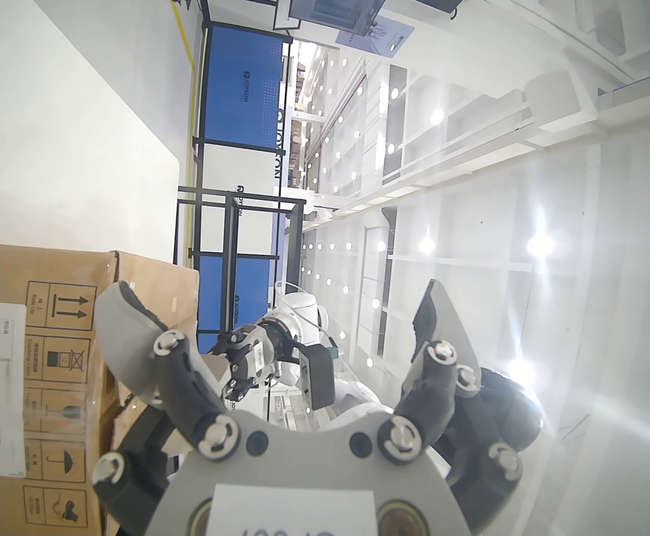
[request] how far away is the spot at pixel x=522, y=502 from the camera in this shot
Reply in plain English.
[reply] 300.7 cm.
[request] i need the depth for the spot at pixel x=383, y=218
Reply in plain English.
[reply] Maybe 620.8 cm.
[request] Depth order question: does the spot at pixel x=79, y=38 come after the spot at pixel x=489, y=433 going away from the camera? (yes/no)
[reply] yes
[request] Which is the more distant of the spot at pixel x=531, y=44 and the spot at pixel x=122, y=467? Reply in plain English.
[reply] The spot at pixel x=531, y=44 is deeper.
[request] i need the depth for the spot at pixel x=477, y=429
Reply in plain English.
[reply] Looks like 6.9 cm.
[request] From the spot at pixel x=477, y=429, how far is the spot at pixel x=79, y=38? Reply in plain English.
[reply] That's roughly 176.9 cm.
